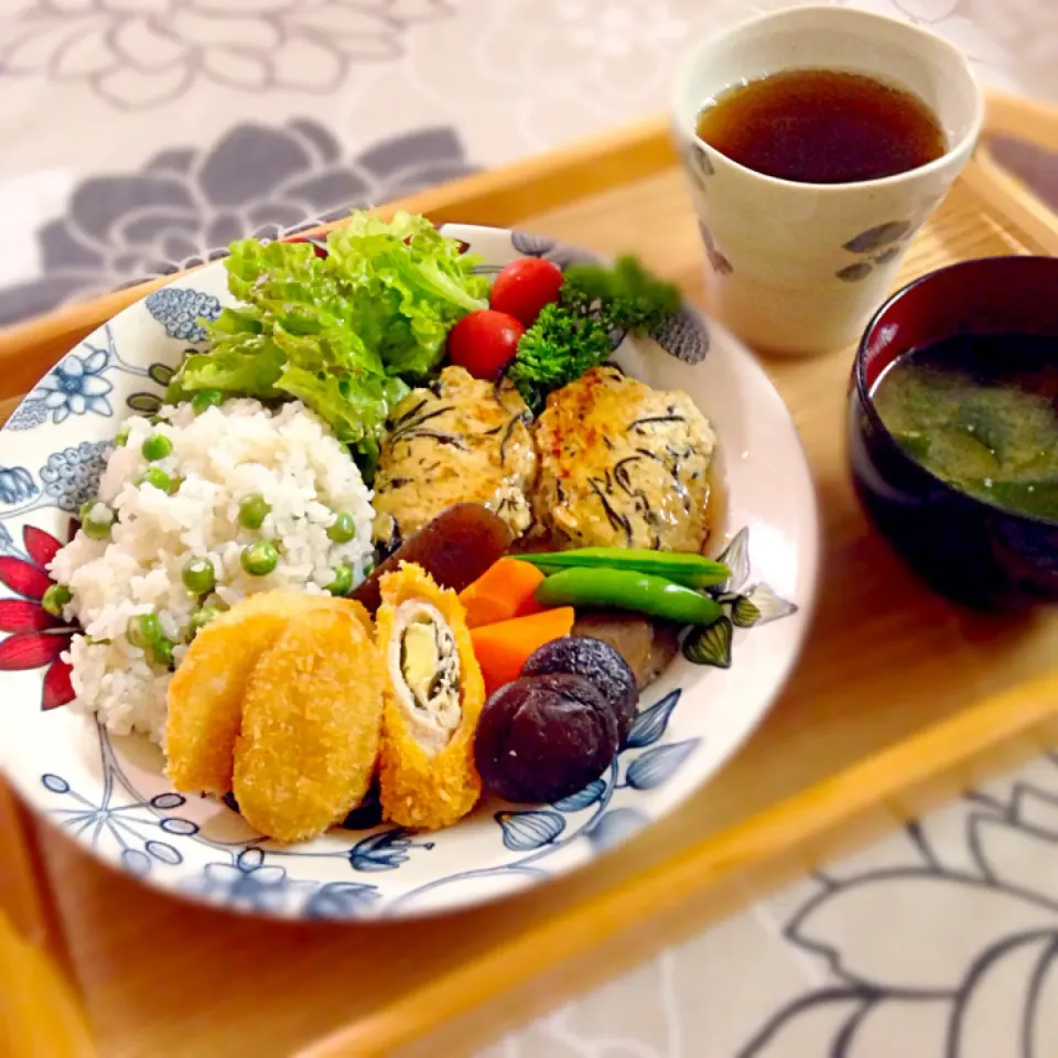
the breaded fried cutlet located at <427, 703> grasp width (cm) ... 2.7
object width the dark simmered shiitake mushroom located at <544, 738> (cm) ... 4.0
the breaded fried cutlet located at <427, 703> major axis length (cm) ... 7.4
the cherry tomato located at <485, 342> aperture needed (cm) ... 2.2
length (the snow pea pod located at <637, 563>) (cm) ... 6.4
